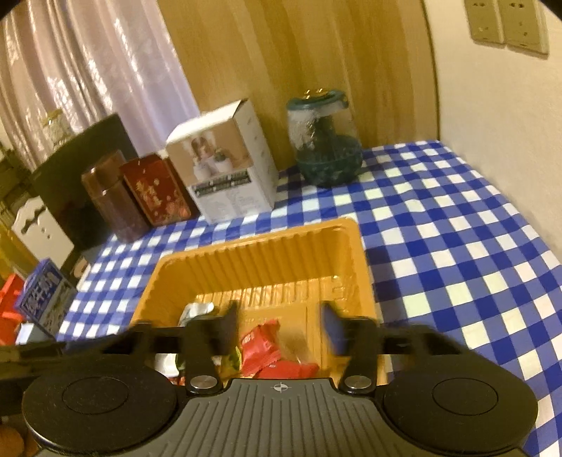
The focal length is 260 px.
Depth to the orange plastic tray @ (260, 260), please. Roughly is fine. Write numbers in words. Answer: Thirteen inches.
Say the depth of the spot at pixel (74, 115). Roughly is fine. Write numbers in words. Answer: Forty-two inches.
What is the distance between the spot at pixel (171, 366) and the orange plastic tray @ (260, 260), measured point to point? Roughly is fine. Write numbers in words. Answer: Six inches.
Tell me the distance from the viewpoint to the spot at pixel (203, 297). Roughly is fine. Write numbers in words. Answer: Fourteen inches.
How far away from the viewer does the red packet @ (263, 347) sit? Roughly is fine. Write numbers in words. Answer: Nine inches.
